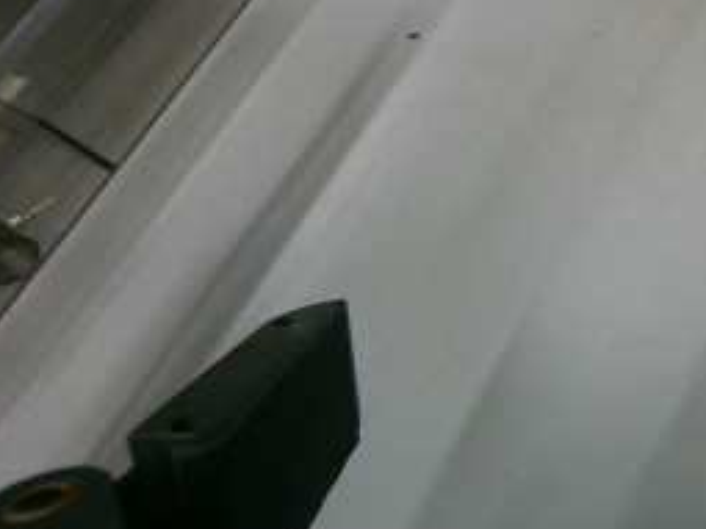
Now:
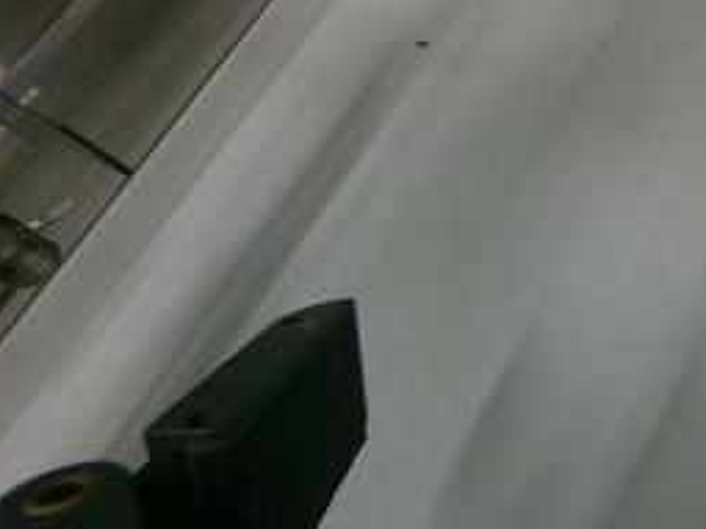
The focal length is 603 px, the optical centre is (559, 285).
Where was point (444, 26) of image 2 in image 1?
[436, 17]
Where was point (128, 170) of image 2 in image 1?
[111, 165]
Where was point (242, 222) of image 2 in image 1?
[230, 219]
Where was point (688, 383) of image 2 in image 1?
[687, 381]
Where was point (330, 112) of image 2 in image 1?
[320, 105]
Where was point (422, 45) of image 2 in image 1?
[413, 37]
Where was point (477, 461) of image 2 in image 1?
[471, 462]
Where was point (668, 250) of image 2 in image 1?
[666, 245]
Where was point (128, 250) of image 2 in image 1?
[114, 248]
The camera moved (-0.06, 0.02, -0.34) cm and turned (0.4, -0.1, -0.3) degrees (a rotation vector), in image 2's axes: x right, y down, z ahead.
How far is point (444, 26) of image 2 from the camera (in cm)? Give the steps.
Match in image 1: (436, 17)
Lens distortion: small
Corrected for the turn = (436, 17) rotated by (-0.4, 0.1, 0.3) degrees = (439, 21)
Parallax in x = 439 − 444 = -5 px, too small to triangulate
Estimated depth ≈ 17.7 cm
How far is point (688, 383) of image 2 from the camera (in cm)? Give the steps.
Match in image 1: (687, 381)
Lens distortion: small
Corrected for the turn = (687, 381) rotated by (-0.4, 0.1, 0.3) degrees = (688, 386)
Parallax in y = 386 − 383 = 3 px, too small to triangulate
Estimated depth ≈ 13.2 cm
